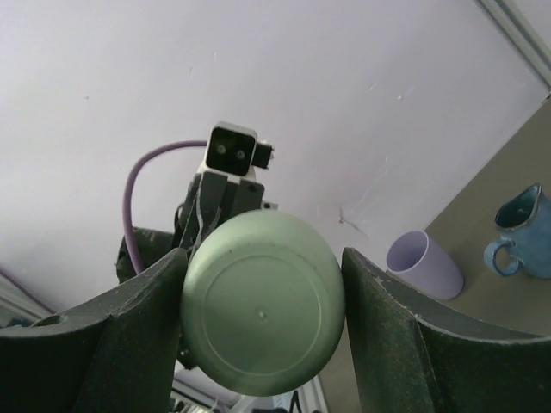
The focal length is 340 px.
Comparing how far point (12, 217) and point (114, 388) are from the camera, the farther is point (12, 217).
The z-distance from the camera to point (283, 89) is 61.3 cm.
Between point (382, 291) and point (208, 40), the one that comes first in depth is point (382, 291).
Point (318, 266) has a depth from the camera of 11.2 cm.
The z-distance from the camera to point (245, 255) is 11.0 cm.
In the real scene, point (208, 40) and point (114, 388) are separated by 60.7 cm, point to point.
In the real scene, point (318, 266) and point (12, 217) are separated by 76.6 cm, point to point.
